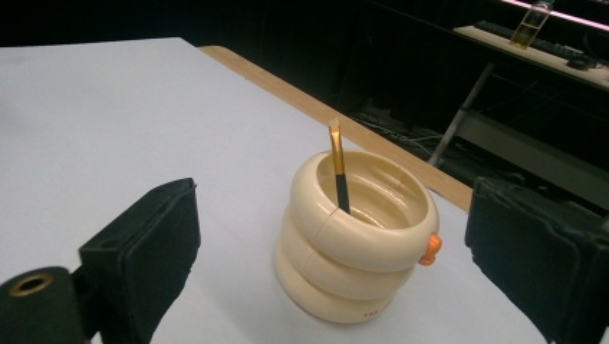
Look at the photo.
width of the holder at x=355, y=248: 9.8 cm
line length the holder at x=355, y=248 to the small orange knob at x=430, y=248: 4.8 cm
